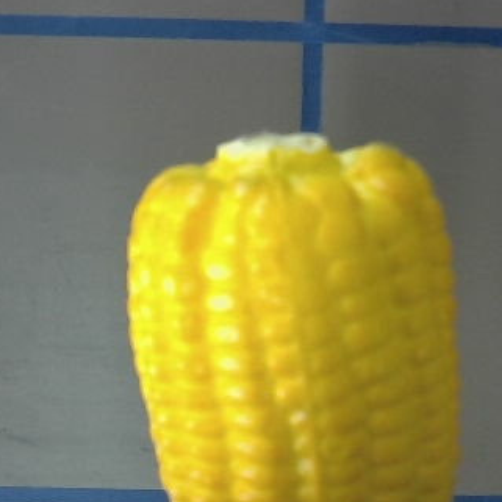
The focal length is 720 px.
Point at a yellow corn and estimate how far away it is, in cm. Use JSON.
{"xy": [293, 280], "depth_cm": 9.6}
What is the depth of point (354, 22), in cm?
35.0
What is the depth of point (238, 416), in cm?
10.0
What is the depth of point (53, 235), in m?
0.358
